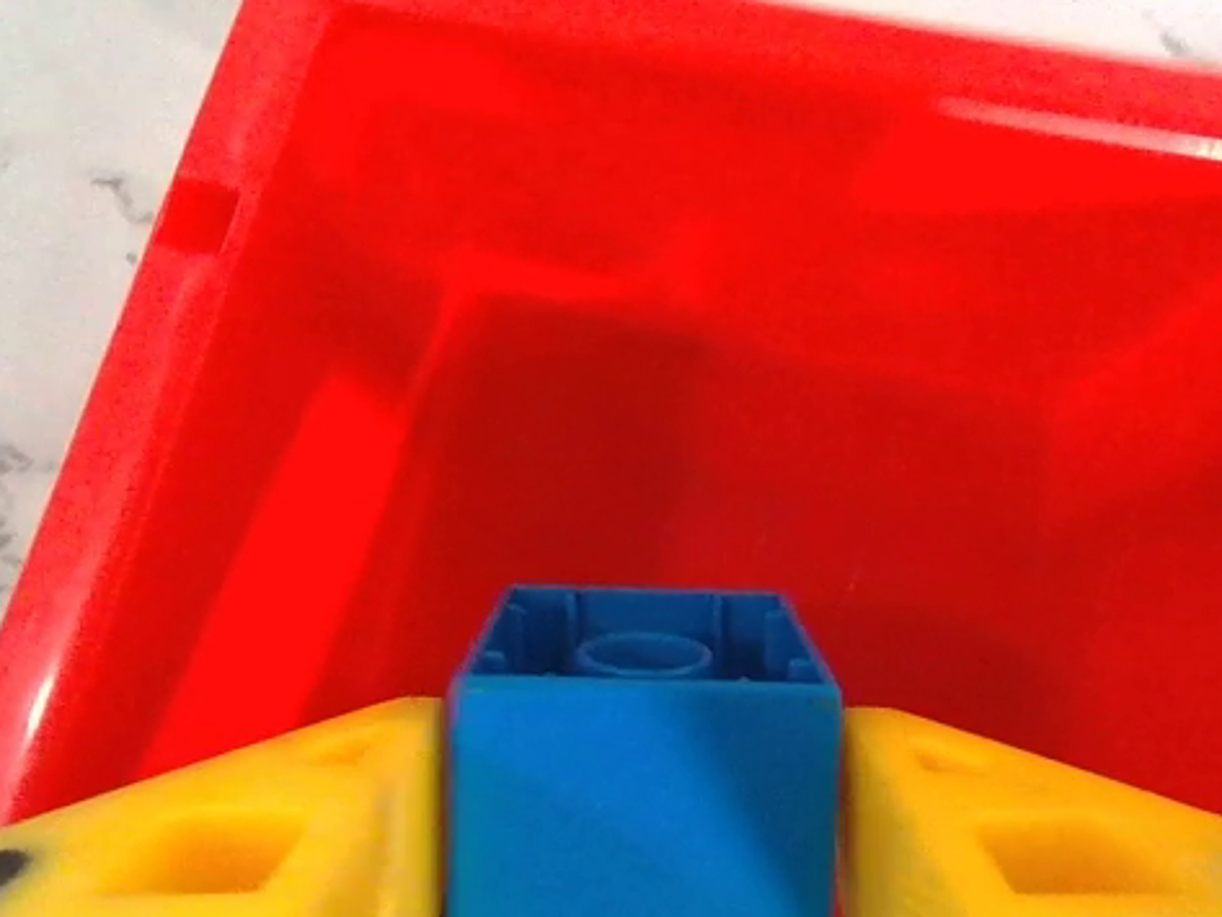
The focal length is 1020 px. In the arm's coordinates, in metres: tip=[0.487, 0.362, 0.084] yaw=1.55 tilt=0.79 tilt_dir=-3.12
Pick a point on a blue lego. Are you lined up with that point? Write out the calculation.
Blue lego: at (642, 783)
Going straight down, the gripper lands at: (644, 757)
Offset right in the picture: about 0.000 m
Offset up in the picture: about -0.002 m
Picture right, in the arm's axes = (cos(yaw), sin(yaw)) = (cos(1.55), sin(1.55)) = (0.021, 1.000)
Picture up, in the arm's axes = (-sin(yaw), cos(yaw)) = (-1.000, 0.021)
Move = offset right * picture right + offset up * picture up = 0.000 * (0.021, 1.000) + (-0.002) * (-1.000, 0.021) = (0.002, 0.000) m
New position = tip + move = (0.487, 0.362) + (0.002, 0.000) = (0.489, 0.362) m
Distance to move = sqrt(0.002^2 + 0.000^2) = 0.002 m
Lined up (within 0.02 m)? 0.002 < 0.02, so yes
